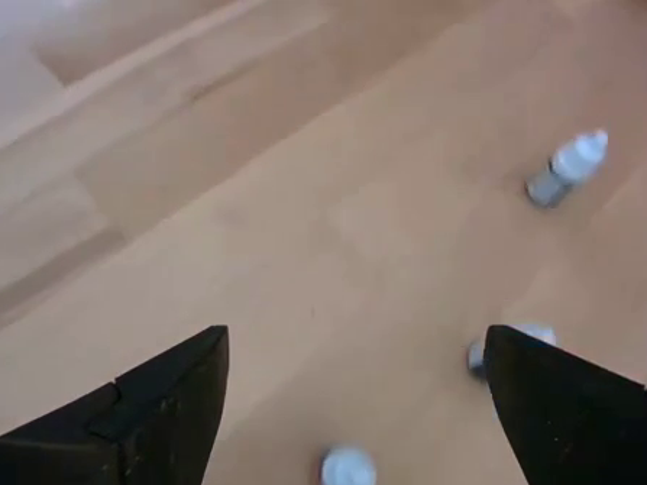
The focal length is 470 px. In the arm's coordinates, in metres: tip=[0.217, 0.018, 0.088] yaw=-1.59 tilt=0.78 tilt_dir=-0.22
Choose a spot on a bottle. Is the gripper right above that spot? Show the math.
Bottle: at (576, 159)
Going straight down, the gripper lands at: (277, 404)
Error right in the image ≈ 0.137 m
Error up in the image ≈ 0.112 m
Image right, in the arm's axes = (cos(yaw), sin(yaw)) = (cos(-1.59), sin(-1.59)) = (-0.019, -1.000)
Image up, in the arm's axes = (-sin(yaw), cos(yaw)) = (1.000, -0.019)
Move = error right × image right + error up × image up = 0.137 × (-0.019, -1.000) + 0.112 × (1.000, -0.019) = (0.109, -0.139) m
New position = tip + move = (0.217, 0.018) + (0.109, -0.139) = (0.326, -0.121) m
Distance to move = √(0.109² + (-0.139)²) = 0.177 m
Lined up (within 0.02 m)? 0.177 ≥ 0.02, so no
